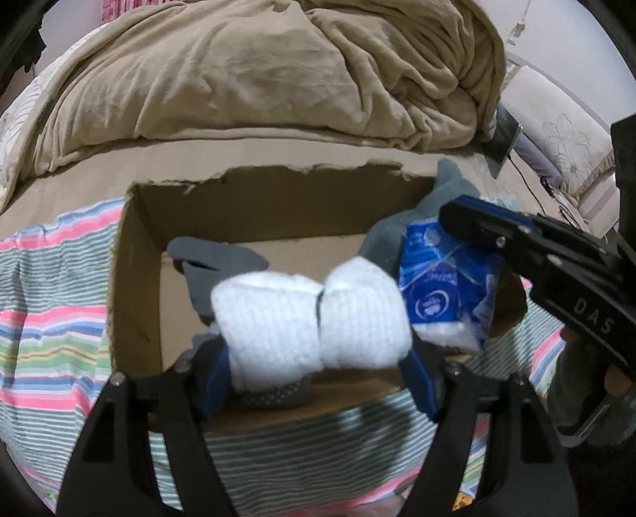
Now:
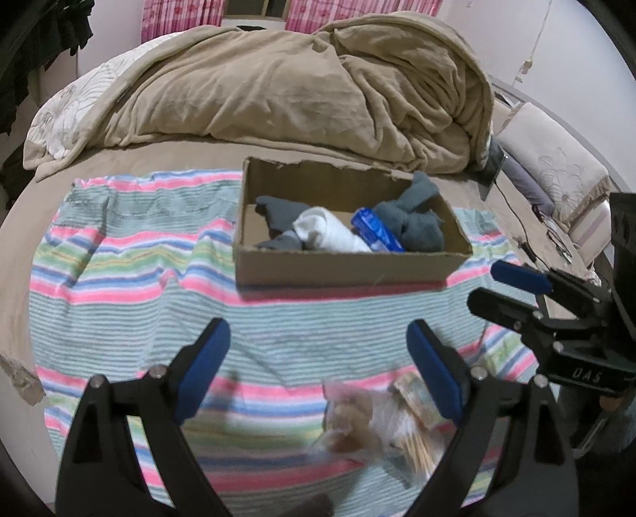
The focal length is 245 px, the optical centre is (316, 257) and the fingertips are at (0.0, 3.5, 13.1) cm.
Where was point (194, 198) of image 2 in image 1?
[102, 248]
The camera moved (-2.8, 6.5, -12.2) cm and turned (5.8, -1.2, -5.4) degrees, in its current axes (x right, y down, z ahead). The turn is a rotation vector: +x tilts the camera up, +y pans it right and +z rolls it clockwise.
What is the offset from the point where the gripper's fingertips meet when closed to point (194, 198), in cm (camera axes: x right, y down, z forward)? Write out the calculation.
In image 1: (102, 248)
Lens distortion: too large to triangulate
Depth ~ 27.6 cm
Right of the camera ~ -15.4 cm
Down from the camera ~ -7.5 cm
From the fingertips = (right, down, depth) - fingertips = (-15.4, -7.5, 27.6) - (0.0, 3.5, 13.1) = (-15.4, -11.0, 14.5) cm
Would the fingertips close on that exact spot? no
